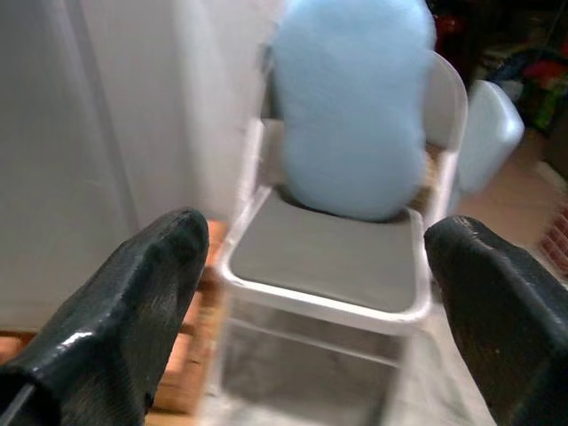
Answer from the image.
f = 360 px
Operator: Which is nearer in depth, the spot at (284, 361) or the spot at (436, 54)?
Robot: The spot at (436, 54)
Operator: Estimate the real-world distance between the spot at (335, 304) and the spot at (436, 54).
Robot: Around 510 millimeters
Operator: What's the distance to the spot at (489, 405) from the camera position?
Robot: Around 74 millimeters
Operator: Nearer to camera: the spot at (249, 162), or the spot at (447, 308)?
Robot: The spot at (447, 308)
